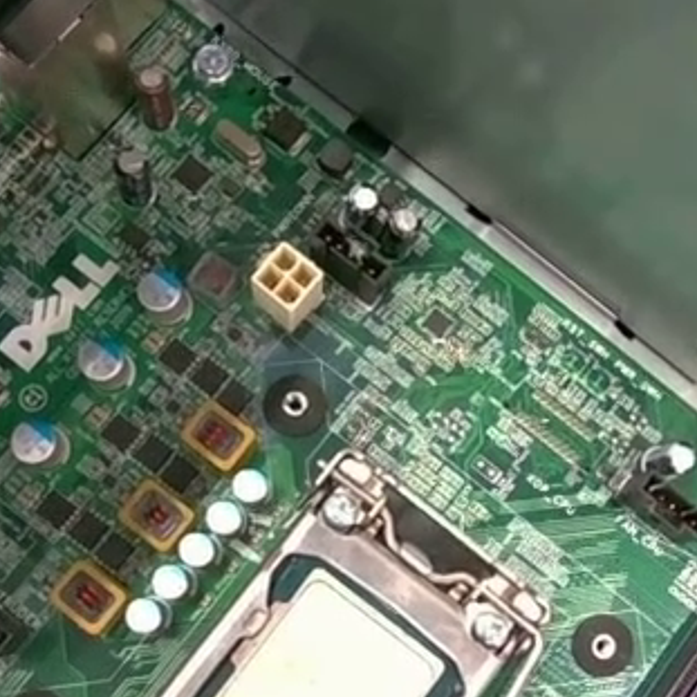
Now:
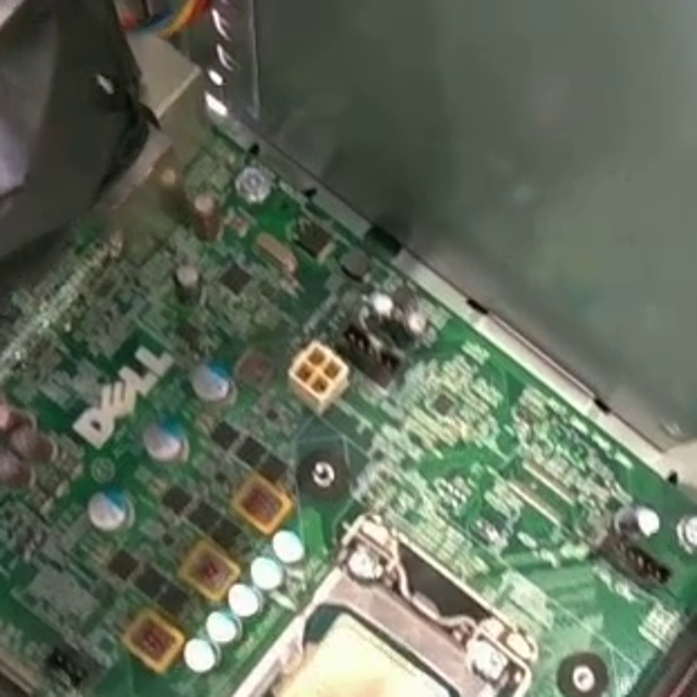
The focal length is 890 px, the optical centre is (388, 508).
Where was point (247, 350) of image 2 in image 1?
[204, 256]
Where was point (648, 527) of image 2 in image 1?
[683, 467]
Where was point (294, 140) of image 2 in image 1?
[265, 18]
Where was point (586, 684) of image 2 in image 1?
[606, 653]
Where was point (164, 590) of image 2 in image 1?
[105, 540]
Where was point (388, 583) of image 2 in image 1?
[372, 532]
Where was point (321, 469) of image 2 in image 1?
[293, 398]
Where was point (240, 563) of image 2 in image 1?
[195, 508]
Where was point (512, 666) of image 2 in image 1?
[519, 632]
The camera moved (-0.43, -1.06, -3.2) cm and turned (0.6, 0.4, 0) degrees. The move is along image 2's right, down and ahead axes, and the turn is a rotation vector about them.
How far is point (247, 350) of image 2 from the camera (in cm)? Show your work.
Same point in image 1: (204, 256)
Lens distortion: small
With the camera's turn undone = (204, 256) rotated by (-0.6, -0.4, 0) degrees = (198, 266)
Parallax in y = 266 - 350 = -84 px
Pixels from centre = 266 - 508 = -242 px
Depth = (focal length × move down - pixels from centre × move ahead) / parallax = (890 × (-1.06) - (-242) × (-3.2)) / (-84) = (-943.4 - 774.4) / (-84) = -1717.8 / (-84) = 20.4 cm
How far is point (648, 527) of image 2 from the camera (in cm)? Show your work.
Same point in image 1: (683, 467)
Lens distortion: small
With the camera's turn undone = (683, 467) rotated by (-0.6, -0.4, 0) degrees = (676, 476)
Parallax in y = 476 - 527 = -51 px
Pixels from centre = 476 - 508 = -32 px
Depth = (focal length × move down - pixels from centre × move ahead) / parallax = (890 × (-1.06) - (-32) × (-3.2)) / (-51) = (-943.4 - 102.4) / (-51) = -1045.8 / (-51) = 20.5 cm
